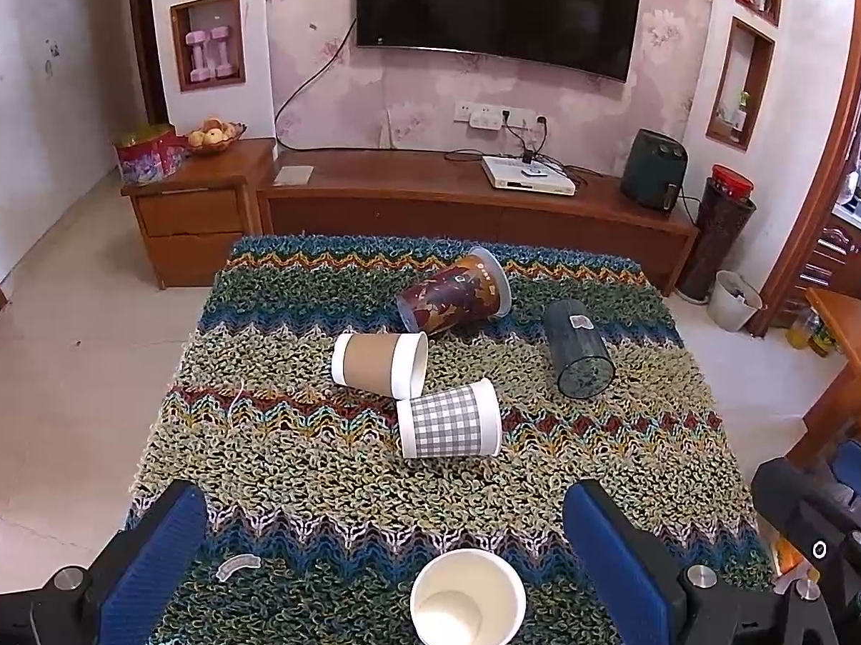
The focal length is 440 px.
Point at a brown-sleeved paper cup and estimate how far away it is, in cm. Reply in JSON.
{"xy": [384, 363], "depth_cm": 41.0}
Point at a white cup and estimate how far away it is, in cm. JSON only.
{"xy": [468, 596], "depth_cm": 30.8}
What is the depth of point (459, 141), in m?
1.66
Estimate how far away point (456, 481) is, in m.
0.39
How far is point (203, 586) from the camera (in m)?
0.31
